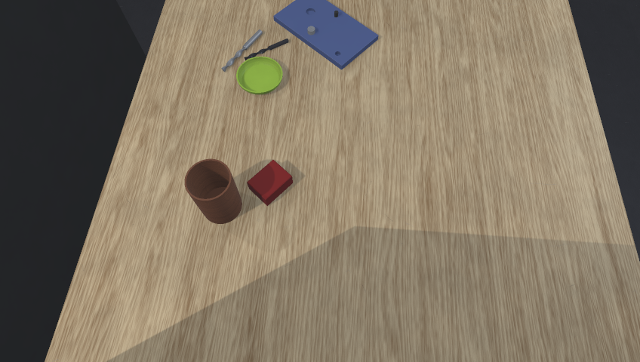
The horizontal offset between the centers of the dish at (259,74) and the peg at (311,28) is 10.5 cm.
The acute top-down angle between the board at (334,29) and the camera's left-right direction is 44°.
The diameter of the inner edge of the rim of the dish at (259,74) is 5.9 cm.
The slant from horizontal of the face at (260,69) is 0°.
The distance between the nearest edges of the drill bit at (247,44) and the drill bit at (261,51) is 0.7 cm.
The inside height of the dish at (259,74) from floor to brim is 0.9 cm.
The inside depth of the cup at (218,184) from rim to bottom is 6.5 cm.
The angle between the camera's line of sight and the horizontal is 64°.
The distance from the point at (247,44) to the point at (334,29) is 12.8 cm.
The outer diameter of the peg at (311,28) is 1.1 cm.
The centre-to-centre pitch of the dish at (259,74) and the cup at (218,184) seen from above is 18.9 cm.
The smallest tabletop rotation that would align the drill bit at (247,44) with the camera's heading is 33°.
